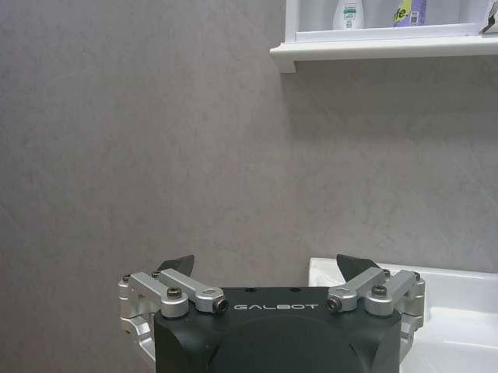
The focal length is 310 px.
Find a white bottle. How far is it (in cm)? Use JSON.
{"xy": [348, 19], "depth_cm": 47.4}
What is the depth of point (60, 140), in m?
0.692
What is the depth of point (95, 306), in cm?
77.0
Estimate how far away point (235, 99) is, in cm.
59.9
